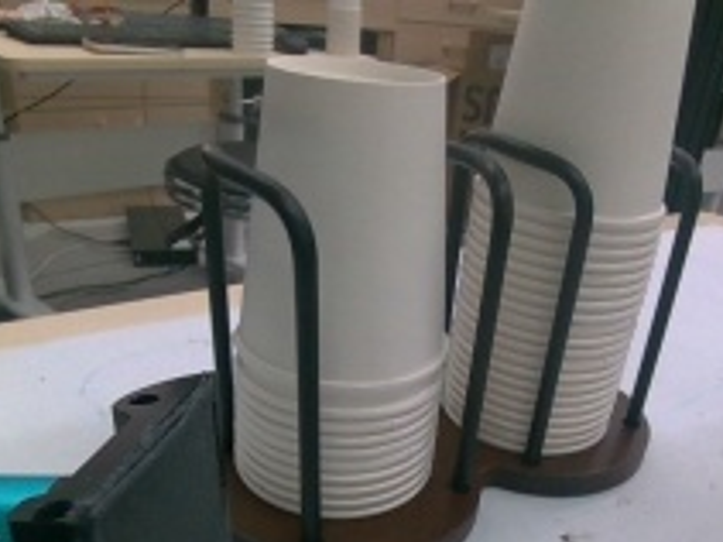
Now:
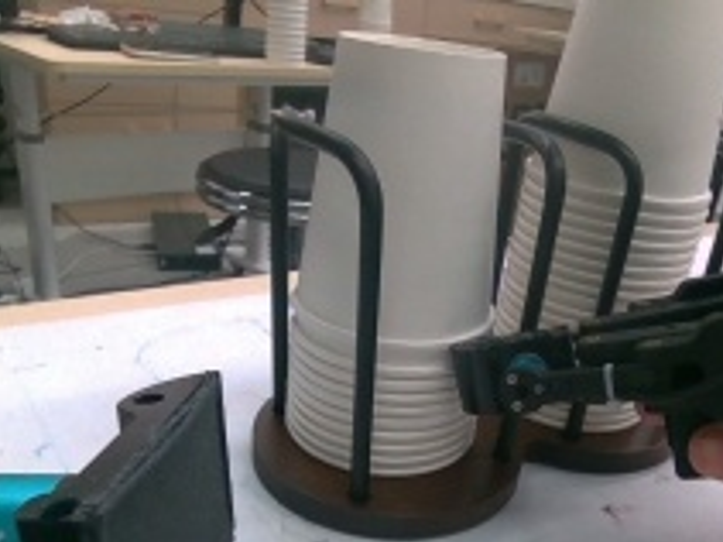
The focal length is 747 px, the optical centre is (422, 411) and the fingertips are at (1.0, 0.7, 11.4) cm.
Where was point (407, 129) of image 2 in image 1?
[343, 164]
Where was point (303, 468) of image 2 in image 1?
[251, 513]
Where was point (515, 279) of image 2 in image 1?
[468, 302]
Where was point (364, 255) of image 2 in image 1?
[300, 299]
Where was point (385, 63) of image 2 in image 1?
[317, 97]
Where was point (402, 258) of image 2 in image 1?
[342, 298]
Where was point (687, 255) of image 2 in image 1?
[642, 273]
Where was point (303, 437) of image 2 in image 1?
[252, 479]
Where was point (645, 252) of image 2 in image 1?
[599, 273]
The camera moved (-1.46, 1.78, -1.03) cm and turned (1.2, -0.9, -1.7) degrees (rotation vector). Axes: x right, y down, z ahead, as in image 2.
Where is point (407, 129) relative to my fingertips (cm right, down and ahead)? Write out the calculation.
In image 1: (343, 164)
Lens distortion: small
Corrected for the turn = (343, 164) rotated by (-1.2, 0.9, 1.7) degrees = (362, 180)
Shift in y = 180 - 129 = 51 px
Pixels from centre = 180 - 411 = -231 px
Depth = (focal length * move down - pixels from centre * move ahead) / shift = (747 * 1.78 - (-231) * (-1.03)) / 51 = (1329.66 - 237.93) / 51 = 1091.73 / 51 = 21.4 cm
Right of the camera = (x - centre x) * depth / focal length = (407 - 422) * 21.4 / 747 = -0.4 cm
Down from the camera = (y - centre y) * depth / focal length = (129 - 411) * 21.4 / 747 = -8.1 cm
From the fingertips = (right, down, depth) - fingertips = (-0.4, -8.1, 21.4) - (1.0, 0.7, 11.4) = (-1.4, -8.8, 10.0) cm
If I closed now, would that point be between the fingertips? no
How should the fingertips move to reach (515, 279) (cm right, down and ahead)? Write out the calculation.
In image 1: (468, 302)
Lens distortion: small
Corrected for the turn = (468, 302) rotated by (-1.2, 0.9, 1.7) degrees = (483, 319)
Shift in y = 319 - 279 = 40 px
Pixels from centre = 319 - 411 = -92 px
Depth = (focal length * move down - pixels from centre * move ahead) / shift = (747 * 1.78 - (-92) * (-1.03)) / 40 = (1329.66 - 94.76) / 40 = 1234.9 / 40 = 30.9 cm
Right of the camera = (x - centre x) * depth / focal length = (515 - 422) * 30.9 / 747 = 3.8 cm
Down from the camera = (y - centre y) * depth / focal length = (279 - 411) * 30.9 / 747 = -5.5 cm
From the fingertips = (right, down, depth) - fingertips = (3.8, -5.5, 30.9) - (1.0, 0.7, 11.4) = (2.8, -6.2, 19.5) cm
If I closed now, would that point be between the fingertips? no
